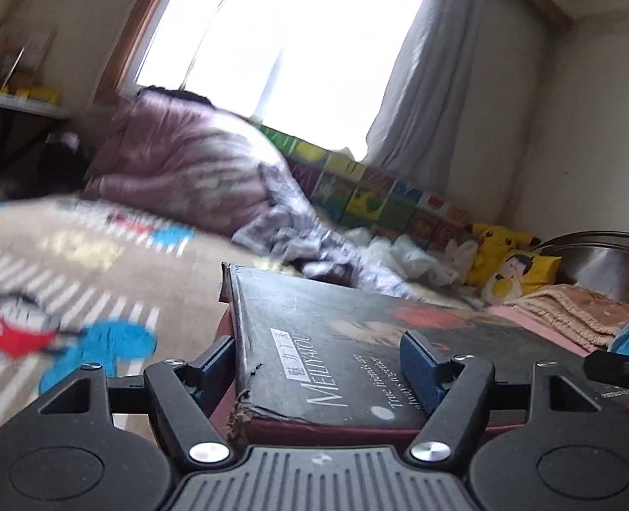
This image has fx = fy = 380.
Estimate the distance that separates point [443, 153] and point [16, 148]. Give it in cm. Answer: Around 202.3cm
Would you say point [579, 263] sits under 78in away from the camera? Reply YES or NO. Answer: YES
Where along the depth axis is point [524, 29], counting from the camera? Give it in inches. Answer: Around 67.1in
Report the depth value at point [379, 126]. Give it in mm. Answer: Around 1647mm
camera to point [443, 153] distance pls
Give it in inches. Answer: Around 68.3in
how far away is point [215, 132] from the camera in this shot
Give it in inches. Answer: Around 45.3in
